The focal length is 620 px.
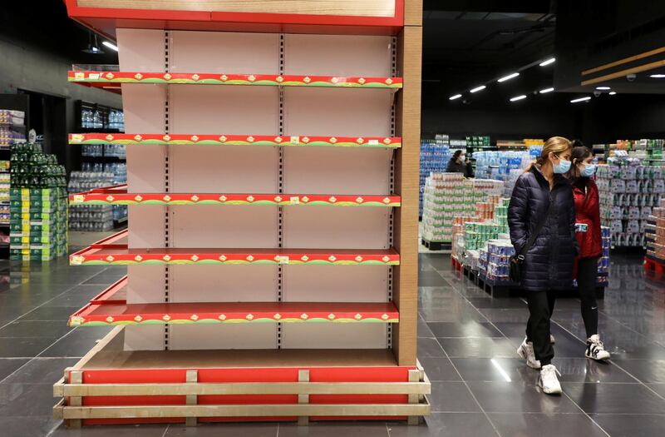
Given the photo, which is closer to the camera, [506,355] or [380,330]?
[380,330]

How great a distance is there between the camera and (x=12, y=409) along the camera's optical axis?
4.16 meters

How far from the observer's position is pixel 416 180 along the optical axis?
3.93 meters

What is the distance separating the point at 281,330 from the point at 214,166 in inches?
48.4

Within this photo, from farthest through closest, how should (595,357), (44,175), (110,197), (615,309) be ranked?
(44,175), (615,309), (595,357), (110,197)

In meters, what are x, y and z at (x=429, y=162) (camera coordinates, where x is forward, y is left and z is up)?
(18.73, -2.92, 1.68)

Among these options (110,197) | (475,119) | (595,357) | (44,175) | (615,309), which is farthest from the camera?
(475,119)

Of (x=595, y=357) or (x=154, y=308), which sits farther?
(x=595, y=357)

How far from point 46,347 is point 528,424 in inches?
164

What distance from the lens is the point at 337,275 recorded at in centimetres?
434

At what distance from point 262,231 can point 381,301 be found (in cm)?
97

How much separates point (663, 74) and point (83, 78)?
10816 millimetres

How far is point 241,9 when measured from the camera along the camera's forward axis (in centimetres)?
377

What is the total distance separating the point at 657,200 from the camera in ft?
37.9

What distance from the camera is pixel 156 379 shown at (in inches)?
154

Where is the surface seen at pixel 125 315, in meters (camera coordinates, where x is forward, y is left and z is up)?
(3.85, 1.28, -0.60)

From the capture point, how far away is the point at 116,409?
3.84 meters

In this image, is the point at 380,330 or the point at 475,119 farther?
the point at 475,119

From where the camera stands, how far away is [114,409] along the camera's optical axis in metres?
3.84

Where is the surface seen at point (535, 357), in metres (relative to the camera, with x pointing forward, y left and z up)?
(4.83, -1.58, -1.08)

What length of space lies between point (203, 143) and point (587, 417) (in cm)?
309

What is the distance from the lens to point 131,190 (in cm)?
415

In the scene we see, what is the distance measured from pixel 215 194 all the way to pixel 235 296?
79 cm
